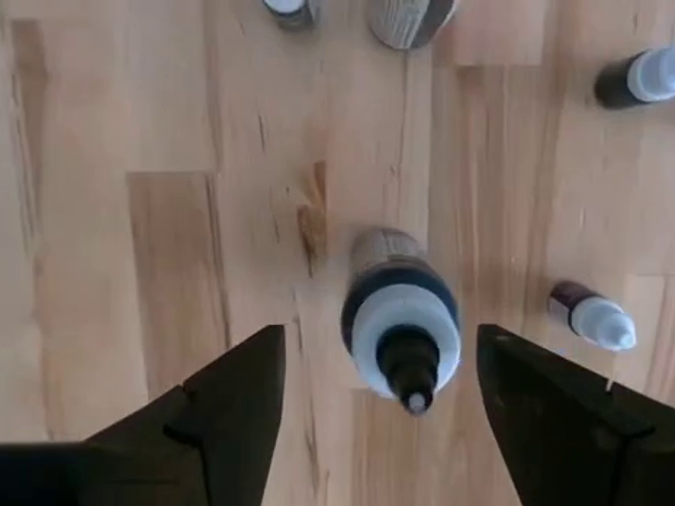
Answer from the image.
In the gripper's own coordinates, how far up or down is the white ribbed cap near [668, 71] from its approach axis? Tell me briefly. Shift 0.061 m up.
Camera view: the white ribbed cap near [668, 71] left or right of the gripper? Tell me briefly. Right, judging by the image.
